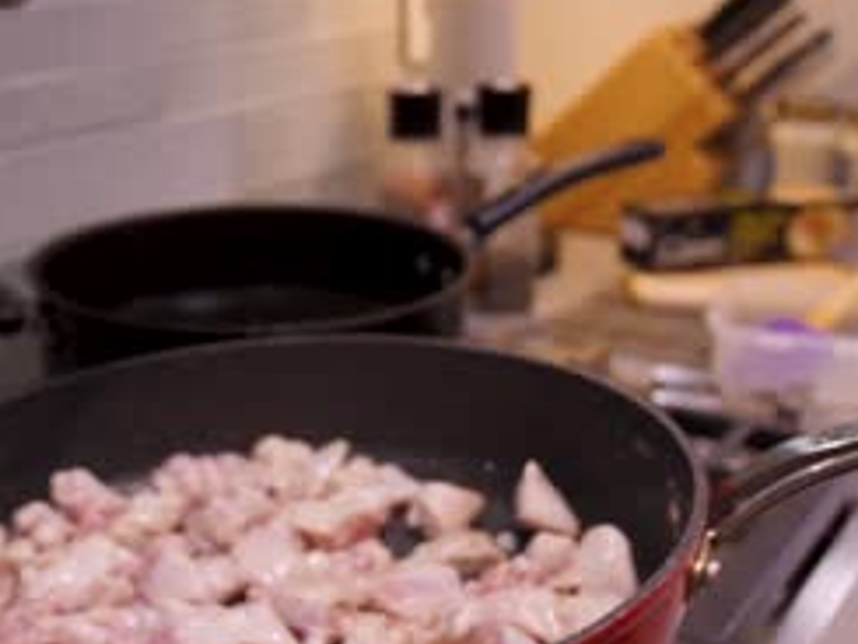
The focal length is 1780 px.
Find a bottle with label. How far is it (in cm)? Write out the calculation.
Position in the image: (495, 180)
Endpoints: (502, 85), (509, 309)
Size in the image = √((509 - 502)² + (309 - 85)²) = 224 px
Real size ≈ 13.4 cm
Distance = focal length · real size / size in the image = 1780 · 13.4 / 224 = 106.5 cm
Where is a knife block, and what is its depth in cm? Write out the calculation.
Position in the image: (642, 110)
Endpoints: (551, 225), (702, 64)
Size in the image = √((702 - 551)² + (225 - 64)²) = 221 px
Real size ≈ 14.4 cm
Distance = focal length · real size / size in the image = 1780 · 14.4 / 221 = 116.0 cm
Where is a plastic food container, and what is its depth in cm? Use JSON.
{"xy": [814, 358], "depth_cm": 89.4}
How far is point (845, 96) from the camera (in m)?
1.171
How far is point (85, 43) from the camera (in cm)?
91.3
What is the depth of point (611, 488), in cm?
74.1
